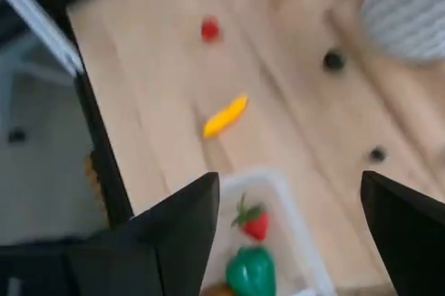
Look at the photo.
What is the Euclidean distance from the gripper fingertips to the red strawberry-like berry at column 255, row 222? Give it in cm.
20.0 cm
